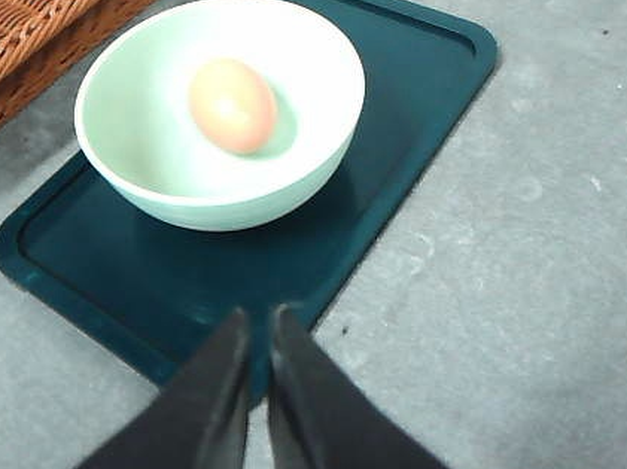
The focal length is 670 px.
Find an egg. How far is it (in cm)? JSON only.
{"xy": [233, 104], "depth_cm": 33.2}
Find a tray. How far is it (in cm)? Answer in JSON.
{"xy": [143, 283], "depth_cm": 31.9}
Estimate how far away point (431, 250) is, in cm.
31.7
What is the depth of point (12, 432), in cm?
28.6
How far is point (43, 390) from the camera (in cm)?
29.6
